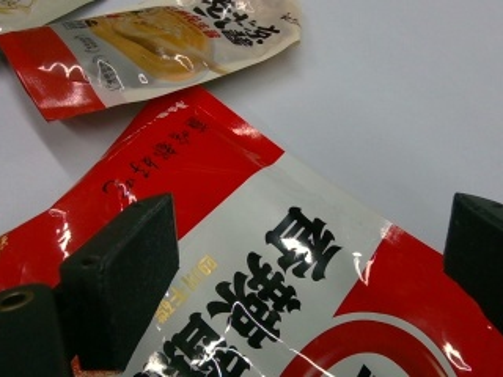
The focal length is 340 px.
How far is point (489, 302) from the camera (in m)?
0.078
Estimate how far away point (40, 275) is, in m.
0.097
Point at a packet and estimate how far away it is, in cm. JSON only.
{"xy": [96, 63], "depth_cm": 14.4}
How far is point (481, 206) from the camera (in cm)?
8.3
